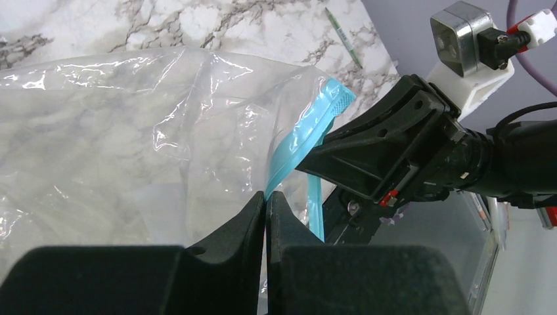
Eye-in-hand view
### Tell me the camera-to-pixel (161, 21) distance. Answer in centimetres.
In this image, the depth of pixel (161, 21) is roughly 35.9 cm.

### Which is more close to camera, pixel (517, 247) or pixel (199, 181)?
Between pixel (517, 247) and pixel (199, 181), the one more in the foreground is pixel (199, 181).

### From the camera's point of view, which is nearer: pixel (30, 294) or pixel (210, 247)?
Looking at pixel (30, 294) and pixel (210, 247), the camera sits closer to pixel (30, 294).

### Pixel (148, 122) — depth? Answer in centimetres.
Looking through the camera, pixel (148, 122) is about 33.6 cm away.

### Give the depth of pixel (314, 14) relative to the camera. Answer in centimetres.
The range from the camera to pixel (314, 14) is 52.2 cm.

